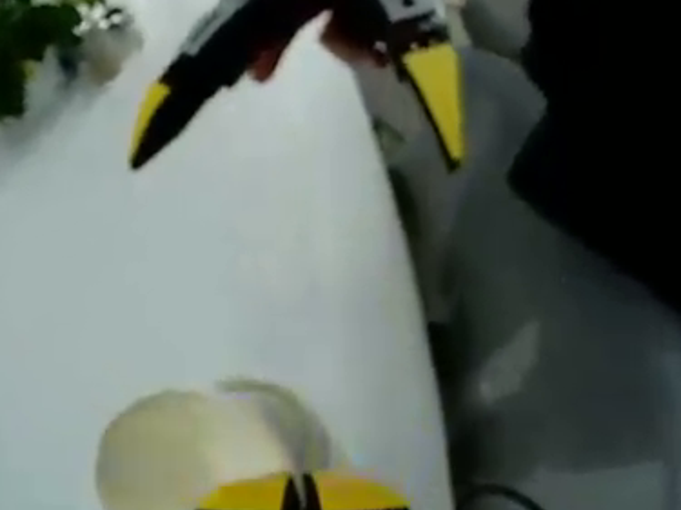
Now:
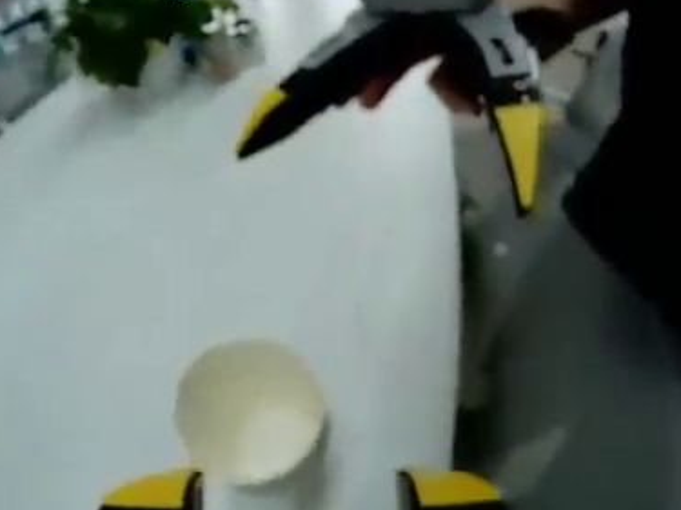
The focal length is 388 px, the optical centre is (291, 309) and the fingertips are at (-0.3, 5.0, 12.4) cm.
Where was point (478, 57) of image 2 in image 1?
[373, 3]
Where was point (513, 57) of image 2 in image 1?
out of view
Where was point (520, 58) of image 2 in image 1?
out of view
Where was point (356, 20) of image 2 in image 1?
out of view
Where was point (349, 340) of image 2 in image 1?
[303, 324]
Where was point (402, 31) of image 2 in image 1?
out of view
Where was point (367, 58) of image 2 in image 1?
[251, 29]
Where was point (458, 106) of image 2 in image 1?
[359, 58]
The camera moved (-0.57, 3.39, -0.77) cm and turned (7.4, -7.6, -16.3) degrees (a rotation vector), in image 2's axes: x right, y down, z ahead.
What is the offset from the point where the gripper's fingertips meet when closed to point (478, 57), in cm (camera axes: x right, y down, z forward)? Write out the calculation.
Same point in image 1: (373, 3)
Lens distortion: too large to triangulate
Estimated depth: about 15.6 cm
Right of the camera: about 9.9 cm
Down from the camera: about -13.4 cm
Offset = (right, down, depth) - fingertips = (9.9, -13.4, 15.6) - (-0.3, 5.0, 12.4) = (10.2, -18.4, 3.2) cm
Is that point where the fingertips would close? no
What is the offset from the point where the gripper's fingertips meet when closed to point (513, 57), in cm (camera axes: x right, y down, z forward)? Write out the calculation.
Same point in image 1: out of view, so can't triangulate
Estimated depth: about 13.8 cm
Right of the camera: about 10.9 cm
Down from the camera: about -12.5 cm
Offset = (right, down, depth) - fingertips = (10.9, -12.5, 13.8) - (-0.3, 5.0, 12.4) = (11.2, -17.5, 1.4) cm
Is that point where the fingertips would close? no
